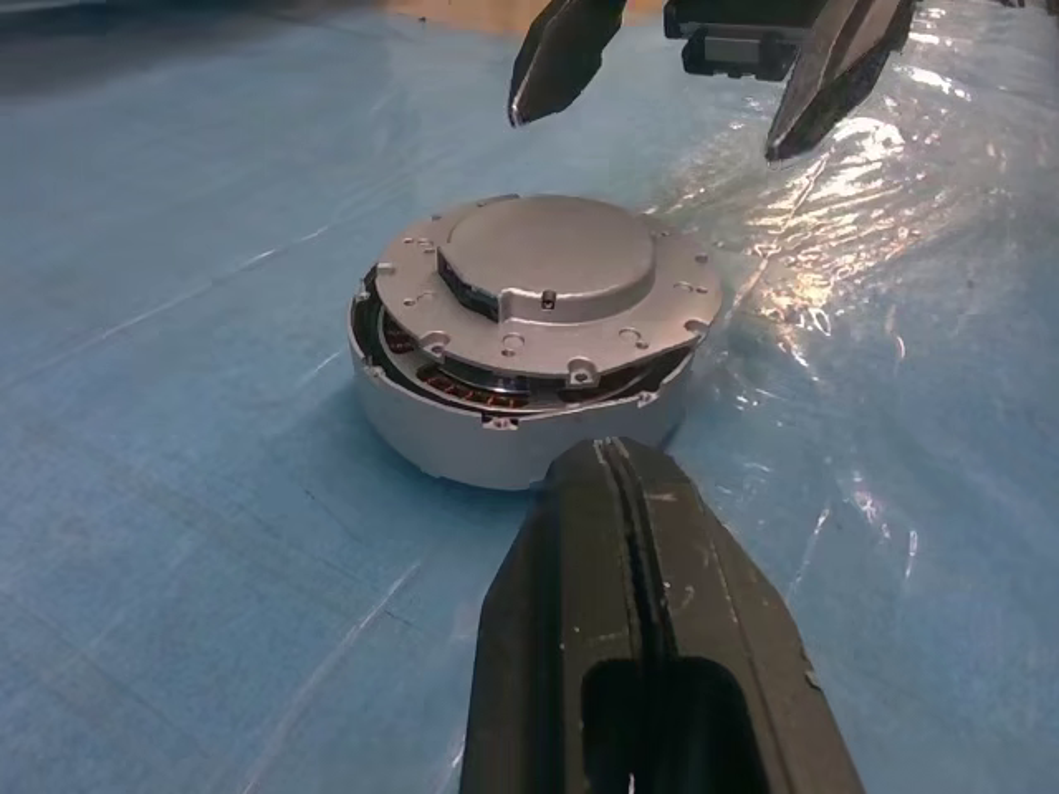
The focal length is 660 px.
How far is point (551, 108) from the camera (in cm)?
19.4
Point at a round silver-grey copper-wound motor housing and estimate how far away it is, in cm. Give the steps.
Location: (527, 326)
Edges: (349, 342), (700, 342)
Apparent size = 700 - 349 = 351 px
Real size ≈ 8.6 cm
Distance from the camera = focal length · real size / apparent size = 660 · 8.6 / 351 = 16.2 cm
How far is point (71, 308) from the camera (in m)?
0.23
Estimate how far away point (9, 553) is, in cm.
15.2
